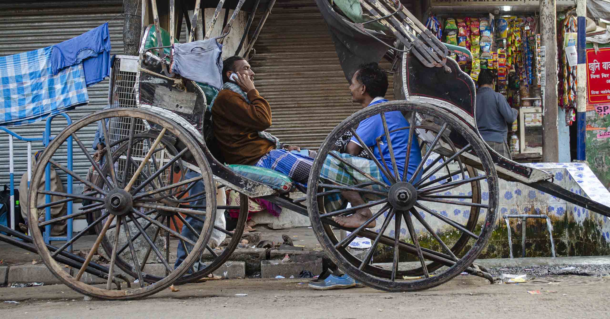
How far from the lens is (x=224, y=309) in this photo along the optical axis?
287 centimetres

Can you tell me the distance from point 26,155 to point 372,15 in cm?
608

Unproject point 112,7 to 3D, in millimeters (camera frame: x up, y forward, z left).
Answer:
(2232, 7309, 2826)

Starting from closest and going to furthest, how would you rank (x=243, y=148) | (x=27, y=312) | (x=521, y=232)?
(x=27, y=312) < (x=243, y=148) < (x=521, y=232)

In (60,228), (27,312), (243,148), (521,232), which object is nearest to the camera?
(27,312)

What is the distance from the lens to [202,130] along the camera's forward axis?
325 cm

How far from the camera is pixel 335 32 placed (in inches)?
139

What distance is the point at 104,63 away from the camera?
5.56m

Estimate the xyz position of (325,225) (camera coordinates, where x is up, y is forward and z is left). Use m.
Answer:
(-0.46, 3.47, -0.15)

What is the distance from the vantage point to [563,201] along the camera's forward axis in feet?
16.1

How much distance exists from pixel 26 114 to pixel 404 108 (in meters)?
4.52

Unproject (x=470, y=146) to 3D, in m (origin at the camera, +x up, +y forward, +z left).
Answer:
(0.08, 2.96, -0.99)

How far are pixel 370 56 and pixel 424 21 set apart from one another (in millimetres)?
4158

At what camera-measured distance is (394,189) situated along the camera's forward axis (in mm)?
2961

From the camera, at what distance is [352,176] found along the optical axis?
320 centimetres

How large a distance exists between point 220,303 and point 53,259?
41.1 inches

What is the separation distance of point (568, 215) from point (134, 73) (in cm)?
421

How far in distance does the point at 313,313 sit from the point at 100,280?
8.63ft

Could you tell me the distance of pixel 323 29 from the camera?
7.46 m

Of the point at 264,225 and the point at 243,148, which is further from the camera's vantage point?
the point at 264,225

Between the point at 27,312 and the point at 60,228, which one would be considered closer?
the point at 27,312

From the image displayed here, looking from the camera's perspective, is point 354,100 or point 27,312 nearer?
point 27,312

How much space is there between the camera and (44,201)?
5.92 meters
